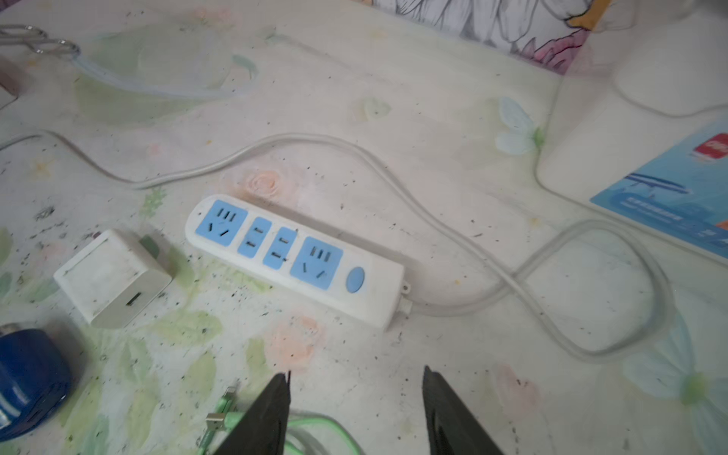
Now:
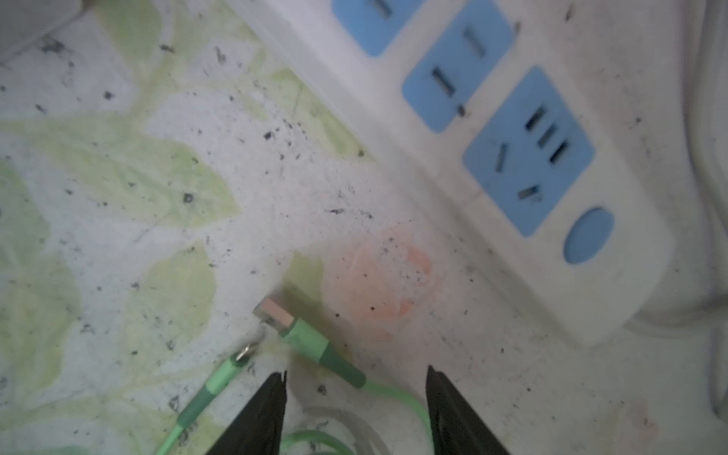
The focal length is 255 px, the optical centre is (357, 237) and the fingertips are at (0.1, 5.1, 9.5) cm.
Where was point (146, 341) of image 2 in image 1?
[186, 406]
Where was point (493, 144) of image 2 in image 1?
[300, 264]
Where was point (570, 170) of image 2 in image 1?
[335, 260]
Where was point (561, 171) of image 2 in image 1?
[331, 262]
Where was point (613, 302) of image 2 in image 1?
[381, 301]
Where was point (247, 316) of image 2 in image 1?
[230, 378]
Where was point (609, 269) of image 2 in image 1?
[372, 288]
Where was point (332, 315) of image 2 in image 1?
[272, 365]
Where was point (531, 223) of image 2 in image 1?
[326, 284]
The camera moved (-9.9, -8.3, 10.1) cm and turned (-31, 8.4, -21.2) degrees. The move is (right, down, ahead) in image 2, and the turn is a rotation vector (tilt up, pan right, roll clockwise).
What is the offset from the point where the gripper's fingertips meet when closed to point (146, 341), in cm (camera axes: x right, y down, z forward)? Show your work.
In image 1: (186, 406)
Lens distortion: small, but non-square pixels can throw off triangulation
Depth by eye ≈ 9.3 cm
Right of the camera ≈ -7.7 cm
Down from the camera ≈ 3.5 cm
From the fingertips = (right, down, depth) − fingertips = (-7.7, 3.5, 9.3) − (0.1, 5.1, 9.5) = (-7.8, -1.6, -0.2) cm
Is that point where the fingertips would close? no
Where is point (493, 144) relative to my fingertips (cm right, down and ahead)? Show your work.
In image 1: (300, 264)
Lens distortion: small
With the camera's turn undone = (300, 264) rotated by (31, -8.4, 21.2) degrees = (271, 83)
Parallax in x = 271 − 493 = -222 px
Pixels from centre = 271 − 357 = -86 px
Depth = (focal length × move right − pixels from centre × move ahead) / parallax = (255 × (-9.9) − (-86) × 10.1) / (-222) = (-2524.5 − (-868.6)) / (-222) = -1655.9 / (-222) = 7.5 cm
Right of the camera ≈ 4.0 cm
Down from the camera ≈ -2.5 cm
From the fingertips = (right, down, depth) − fingertips = (4.0, -2.5, 7.5) − (0.1, 5.1, 9.5) = (3.9, -7.6, -2.0) cm
Is that point where the fingertips would close? no
